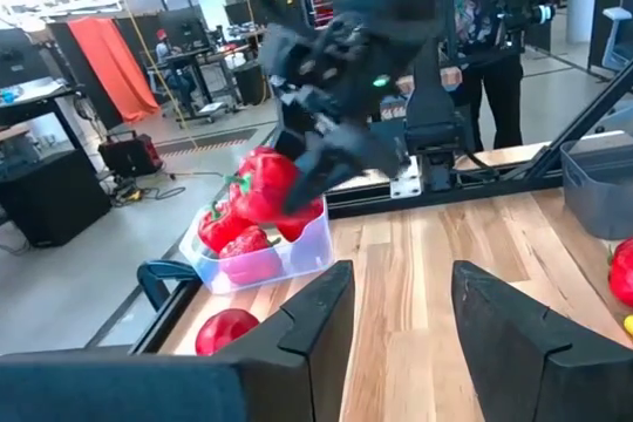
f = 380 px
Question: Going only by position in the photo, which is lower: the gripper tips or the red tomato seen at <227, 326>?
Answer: the red tomato seen at <227, 326>

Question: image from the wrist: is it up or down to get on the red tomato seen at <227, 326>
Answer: down

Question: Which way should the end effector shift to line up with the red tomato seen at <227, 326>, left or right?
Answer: left

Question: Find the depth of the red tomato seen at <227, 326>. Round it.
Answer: 38 cm

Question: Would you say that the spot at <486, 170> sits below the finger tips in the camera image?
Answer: no

